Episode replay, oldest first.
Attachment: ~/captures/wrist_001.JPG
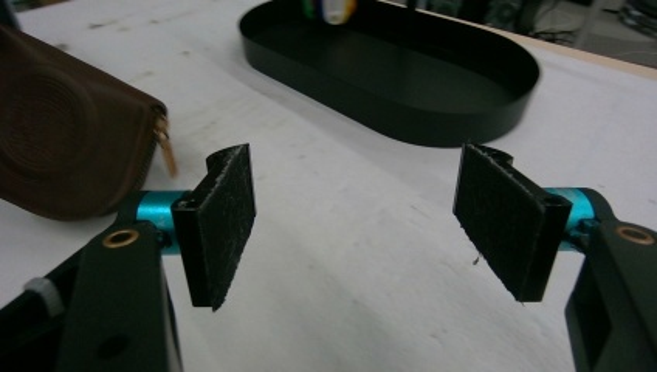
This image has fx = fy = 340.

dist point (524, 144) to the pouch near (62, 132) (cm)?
28.4 centimeters
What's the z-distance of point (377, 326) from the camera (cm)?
15.1 centimeters
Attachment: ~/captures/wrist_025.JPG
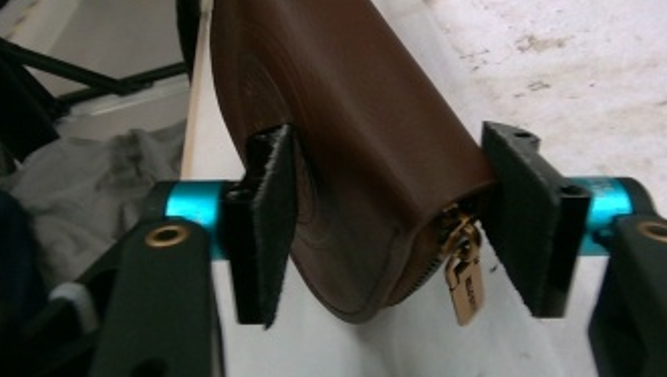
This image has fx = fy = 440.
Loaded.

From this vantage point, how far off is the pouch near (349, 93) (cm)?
9.7 centimeters
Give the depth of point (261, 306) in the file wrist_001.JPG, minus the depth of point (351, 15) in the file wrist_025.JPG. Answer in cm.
5.0 centimeters
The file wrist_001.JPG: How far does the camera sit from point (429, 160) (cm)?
22.8 centimeters
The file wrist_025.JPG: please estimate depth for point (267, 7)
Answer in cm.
10.8 centimeters
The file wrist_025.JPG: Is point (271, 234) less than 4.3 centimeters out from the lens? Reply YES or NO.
NO
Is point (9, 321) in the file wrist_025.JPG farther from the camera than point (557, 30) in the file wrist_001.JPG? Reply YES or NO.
NO
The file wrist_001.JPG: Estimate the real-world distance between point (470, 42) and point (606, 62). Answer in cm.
15.8 centimeters
